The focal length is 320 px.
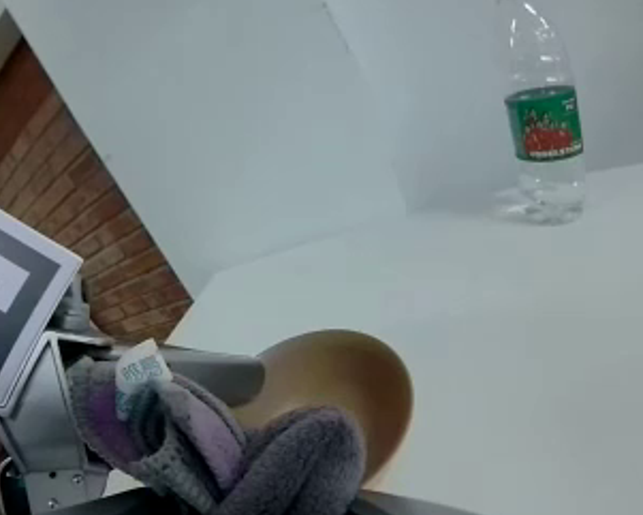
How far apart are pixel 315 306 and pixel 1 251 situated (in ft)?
0.893

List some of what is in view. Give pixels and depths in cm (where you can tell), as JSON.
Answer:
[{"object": "bowl", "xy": [355, 381], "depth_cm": 18.4}, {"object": "cloth", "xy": [259, 505], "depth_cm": 6.7}, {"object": "bottle", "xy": [537, 99]}]

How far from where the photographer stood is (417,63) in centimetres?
35.6

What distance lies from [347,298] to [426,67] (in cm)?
27.5

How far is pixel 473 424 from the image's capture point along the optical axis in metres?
0.163

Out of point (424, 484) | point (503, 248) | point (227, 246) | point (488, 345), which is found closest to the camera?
point (424, 484)

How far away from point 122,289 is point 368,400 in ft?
3.035

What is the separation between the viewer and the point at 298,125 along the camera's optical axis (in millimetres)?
403

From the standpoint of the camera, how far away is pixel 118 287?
85.1cm

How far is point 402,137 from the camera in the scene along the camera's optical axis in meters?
0.393

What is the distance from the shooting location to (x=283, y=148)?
419 millimetres

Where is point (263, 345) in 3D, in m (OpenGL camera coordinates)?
(-0.054, -0.083, -0.295)

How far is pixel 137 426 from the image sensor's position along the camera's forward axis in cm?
7.6

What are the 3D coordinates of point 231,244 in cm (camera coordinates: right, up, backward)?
(-14.0, 2.3, -50.1)

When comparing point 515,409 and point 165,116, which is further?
point 165,116

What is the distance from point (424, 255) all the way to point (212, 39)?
1.160 ft

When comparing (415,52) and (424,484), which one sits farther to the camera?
(415,52)

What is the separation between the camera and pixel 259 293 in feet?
1.294
